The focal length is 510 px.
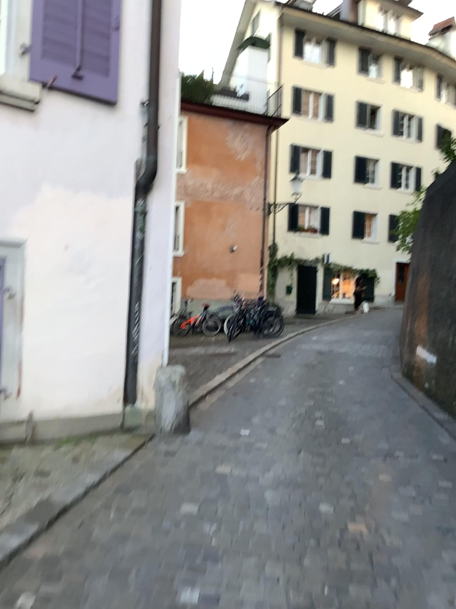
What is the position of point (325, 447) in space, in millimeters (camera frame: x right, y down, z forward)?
(805, 1221, 4148)

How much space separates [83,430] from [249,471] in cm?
132

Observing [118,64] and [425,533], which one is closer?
[425,533]

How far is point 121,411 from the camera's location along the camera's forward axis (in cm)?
410

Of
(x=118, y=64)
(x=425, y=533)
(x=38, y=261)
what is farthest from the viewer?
(x=118, y=64)

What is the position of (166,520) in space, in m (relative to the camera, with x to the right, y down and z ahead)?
(-0.33, 1.20, 2.72)

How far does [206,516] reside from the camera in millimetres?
2814

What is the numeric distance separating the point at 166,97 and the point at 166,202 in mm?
900

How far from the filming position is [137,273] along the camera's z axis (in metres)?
4.23

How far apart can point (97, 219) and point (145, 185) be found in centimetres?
52

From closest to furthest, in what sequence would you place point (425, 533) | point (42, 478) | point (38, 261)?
point (425, 533), point (42, 478), point (38, 261)

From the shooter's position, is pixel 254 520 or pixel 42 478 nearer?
pixel 254 520

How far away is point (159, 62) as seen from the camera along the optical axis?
4297 millimetres

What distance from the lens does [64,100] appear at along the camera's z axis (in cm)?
382

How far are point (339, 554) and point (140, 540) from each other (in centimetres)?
98

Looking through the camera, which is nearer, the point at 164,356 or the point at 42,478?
the point at 42,478

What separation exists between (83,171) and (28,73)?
29.8 inches

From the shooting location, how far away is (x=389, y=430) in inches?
183

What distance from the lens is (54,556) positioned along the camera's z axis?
2.30 m

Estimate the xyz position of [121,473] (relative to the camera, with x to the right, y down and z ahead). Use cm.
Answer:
(-69, 115, 331)

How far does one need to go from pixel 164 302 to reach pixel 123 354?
555mm

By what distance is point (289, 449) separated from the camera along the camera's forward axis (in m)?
4.04

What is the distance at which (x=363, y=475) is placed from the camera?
3.57 metres
